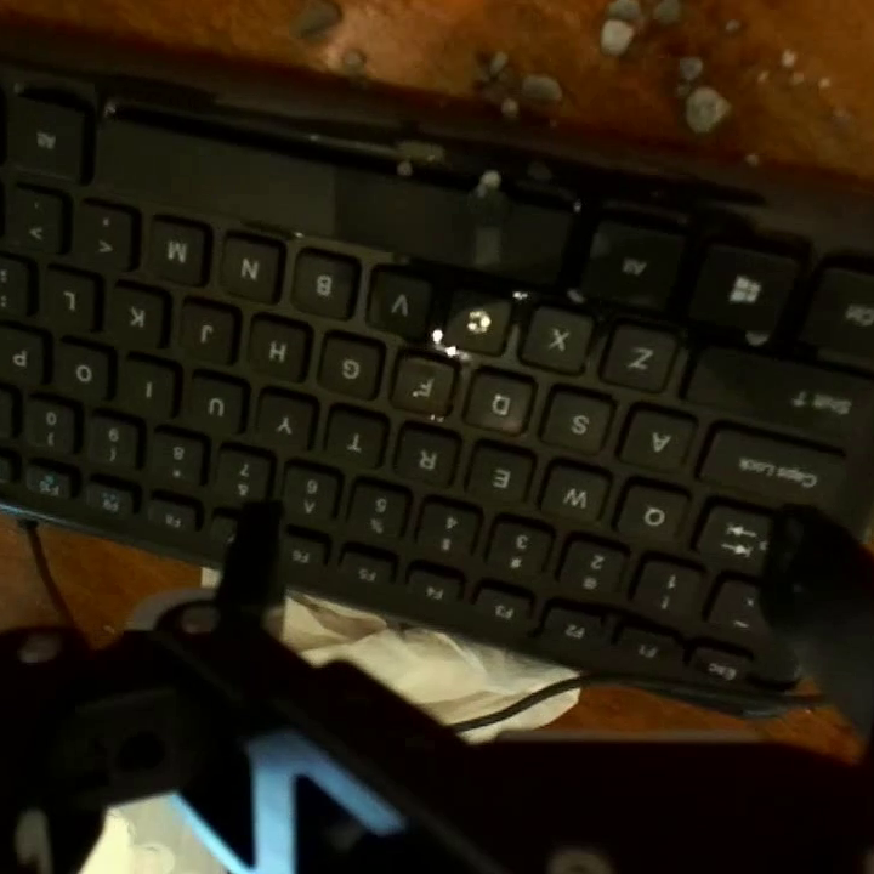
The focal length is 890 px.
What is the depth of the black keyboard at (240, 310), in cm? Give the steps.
Actual size ≈ 13.2 cm
Opposite edges: (189, 558), (288, 81)
Size in the image = √((288 − 189)² + (558 − 81)²) = 487 px
Distance from the camera = focal length × actual size / size in the image = 890 × 13.2 / 487 = 24.1 cm
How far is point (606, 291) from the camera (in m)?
0.199
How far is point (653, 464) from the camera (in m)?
0.212
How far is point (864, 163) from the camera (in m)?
0.191
